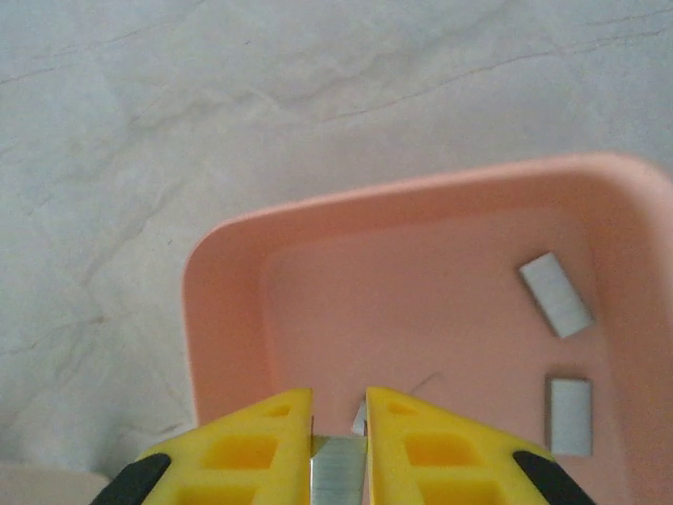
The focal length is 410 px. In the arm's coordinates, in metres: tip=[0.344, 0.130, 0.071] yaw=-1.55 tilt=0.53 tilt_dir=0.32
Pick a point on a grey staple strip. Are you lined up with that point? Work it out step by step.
Grey staple strip: at (337, 473)
Going straight down, the gripper lands at: (365, 357)
Gap right in the image ≈ -0.001 m
Gap up in the image ≈ -0.018 m
Image right, in the arm's axes = (cos(yaw), sin(yaw)) = (cos(-1.55), sin(-1.55)) = (0.021, -1.000)
Image up, in the arm's axes = (-sin(yaw), cos(yaw)) = (1.000, 0.021)
Move = gap right × image right + gap up × image up = -0.001 × (0.021, -1.000) + (-0.018) × (1.000, 0.021) = (-0.018, 0.001) m
New position = tip + move = (0.344, 0.130) + (-0.018, 0.001) = (0.326, 0.131) m
Distance to move = √((-0.018)² + 0.001²) = 0.018 m
Lined up (within 0.02 m)? 0.018 < 0.02, so yes
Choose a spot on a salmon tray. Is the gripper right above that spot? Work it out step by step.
Salmon tray: at (226, 305)
Going straight down, the gripper lands at: (365, 357)
Gap right in the image ≈ -0.043 m
Gap up in the image ≈ 0.020 m
Image right, in the arm's axes = (cos(yaw), sin(yaw)) = (cos(-1.55), sin(-1.55)) = (0.021, -1.000)
Image up, in the arm's axes = (-sin(yaw), cos(yaw)) = (1.000, 0.021)
Move = gap right × image right + gap up × image up = -0.043 × (0.021, -1.000) + 0.020 × (1.000, 0.021) = (0.019, 0.043) m
New position = tip + move = (0.344, 0.130) + (0.019, 0.043) = (0.363, 0.173) m
Distance to move = √(0.019² + 0.043²) = 0.047 m
Lined up (within 0.02 m)? 0.047 ≥ 0.02, so no
